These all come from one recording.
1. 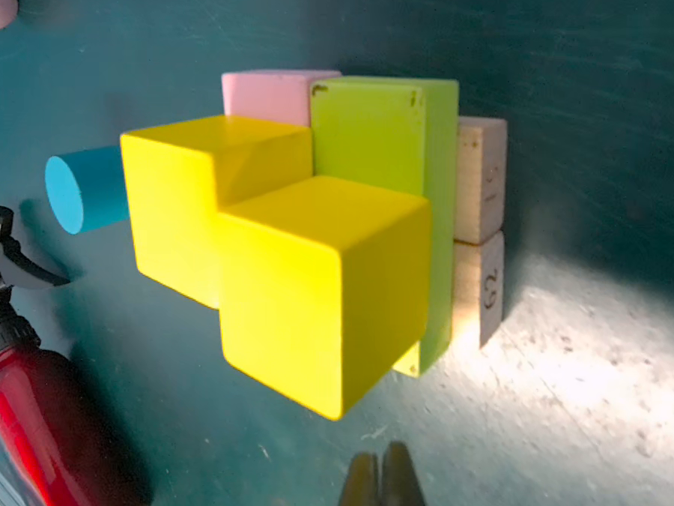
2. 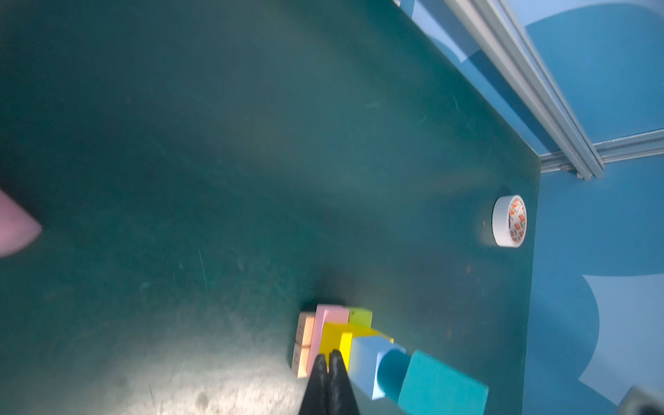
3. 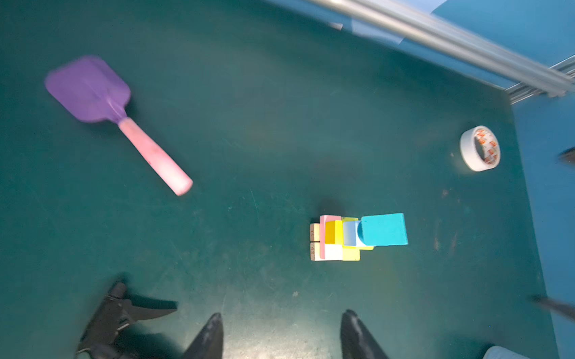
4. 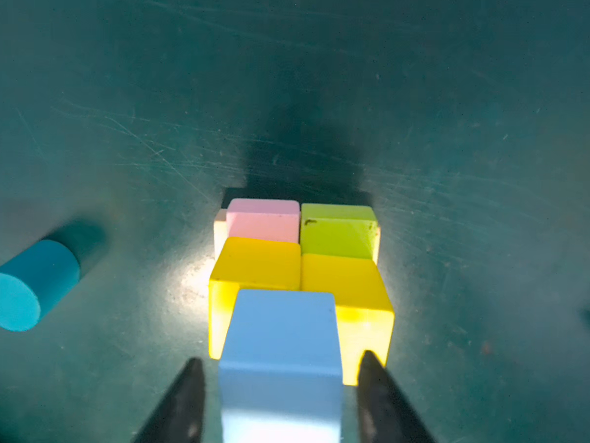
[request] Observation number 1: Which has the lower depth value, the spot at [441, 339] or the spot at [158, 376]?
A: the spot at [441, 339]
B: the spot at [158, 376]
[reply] A
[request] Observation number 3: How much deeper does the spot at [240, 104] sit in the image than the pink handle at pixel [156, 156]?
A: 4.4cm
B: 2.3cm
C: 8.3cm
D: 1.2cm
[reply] C
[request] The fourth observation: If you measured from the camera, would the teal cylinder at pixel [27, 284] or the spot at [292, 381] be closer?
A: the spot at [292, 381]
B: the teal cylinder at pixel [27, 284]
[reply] A
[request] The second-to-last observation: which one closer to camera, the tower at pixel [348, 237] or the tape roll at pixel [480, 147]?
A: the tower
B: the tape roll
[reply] A
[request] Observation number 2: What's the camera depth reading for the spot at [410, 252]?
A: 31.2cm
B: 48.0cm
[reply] A
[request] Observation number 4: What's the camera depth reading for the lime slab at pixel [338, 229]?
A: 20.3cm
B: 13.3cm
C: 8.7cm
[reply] B
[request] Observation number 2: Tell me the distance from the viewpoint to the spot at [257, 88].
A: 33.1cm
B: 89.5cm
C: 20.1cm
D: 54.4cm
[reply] C
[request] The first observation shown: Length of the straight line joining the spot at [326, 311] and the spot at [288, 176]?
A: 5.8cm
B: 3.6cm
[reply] B
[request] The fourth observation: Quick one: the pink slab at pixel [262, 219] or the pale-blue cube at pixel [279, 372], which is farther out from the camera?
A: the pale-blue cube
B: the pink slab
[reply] B
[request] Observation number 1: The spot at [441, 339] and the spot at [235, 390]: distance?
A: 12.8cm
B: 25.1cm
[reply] A
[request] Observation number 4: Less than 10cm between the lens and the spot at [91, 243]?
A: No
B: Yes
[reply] A
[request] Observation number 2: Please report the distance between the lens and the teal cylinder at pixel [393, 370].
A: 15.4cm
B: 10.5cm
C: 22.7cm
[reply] A
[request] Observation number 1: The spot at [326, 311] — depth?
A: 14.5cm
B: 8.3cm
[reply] B
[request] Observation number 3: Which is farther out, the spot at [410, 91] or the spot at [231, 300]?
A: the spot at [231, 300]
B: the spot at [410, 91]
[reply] B
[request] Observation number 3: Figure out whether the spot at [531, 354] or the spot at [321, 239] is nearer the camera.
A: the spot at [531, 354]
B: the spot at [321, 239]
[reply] B
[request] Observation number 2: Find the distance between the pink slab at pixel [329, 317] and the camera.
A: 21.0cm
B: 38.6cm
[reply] A
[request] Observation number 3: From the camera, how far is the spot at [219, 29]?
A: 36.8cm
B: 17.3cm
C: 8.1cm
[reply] A
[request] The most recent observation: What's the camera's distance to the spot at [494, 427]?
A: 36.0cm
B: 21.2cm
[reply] B
